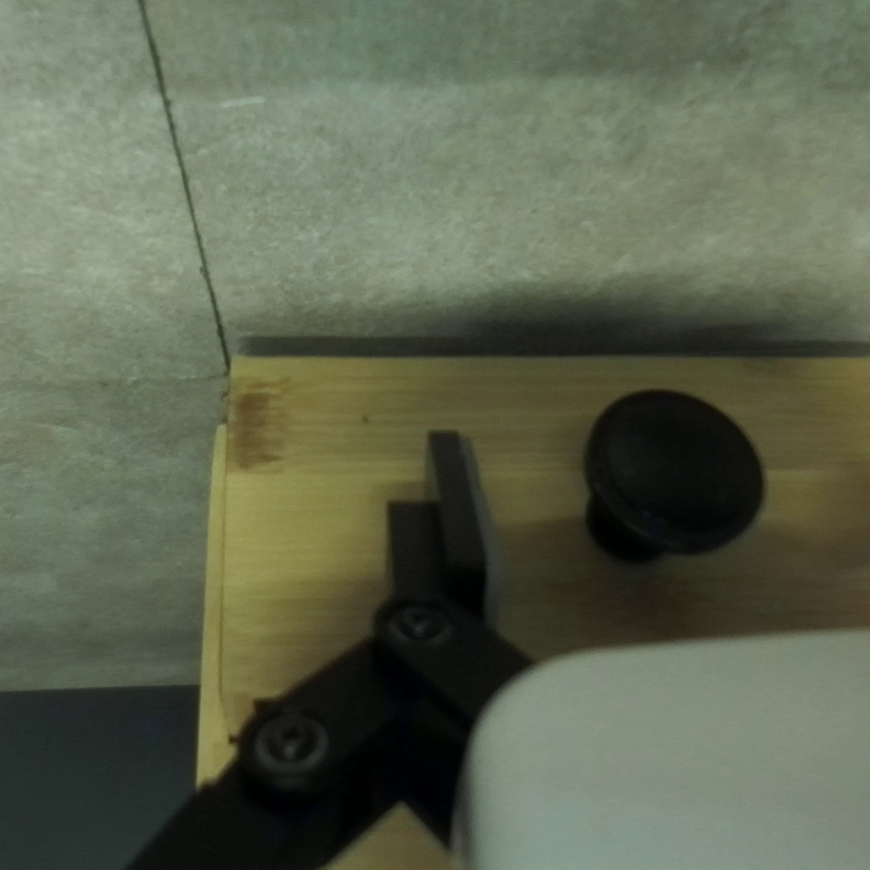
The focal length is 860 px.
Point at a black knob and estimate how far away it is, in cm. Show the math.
Position in the image: (672, 463)
Opposite edges: (586, 477), (762, 472)
Apparent size = √((762 − 586)² + (477 − 472)²) = 176 px
Real size ≈ 3.2 cm
Depth = focal length × real size / apparent size = 860 × 3.2 / 176 = 15.6 cm
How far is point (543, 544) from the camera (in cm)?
16.4
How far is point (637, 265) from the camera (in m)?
0.17
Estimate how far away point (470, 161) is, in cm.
14.8
